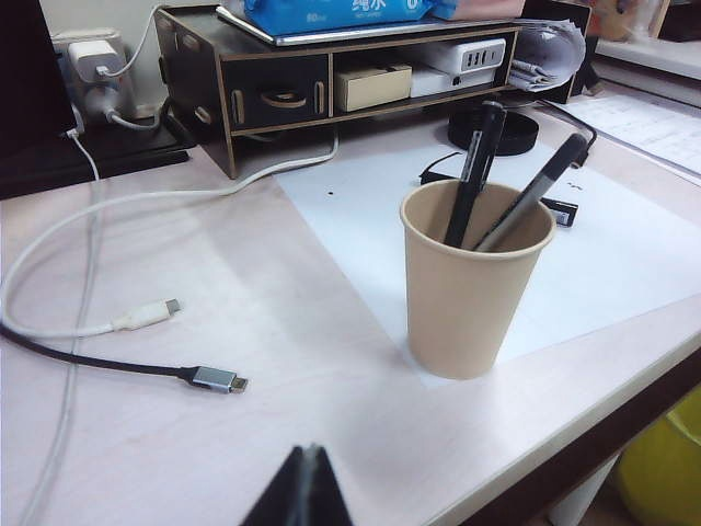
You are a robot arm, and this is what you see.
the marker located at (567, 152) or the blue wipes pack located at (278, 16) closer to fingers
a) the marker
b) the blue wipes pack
a
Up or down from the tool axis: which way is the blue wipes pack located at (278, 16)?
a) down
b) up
b
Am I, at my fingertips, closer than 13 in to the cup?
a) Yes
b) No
a
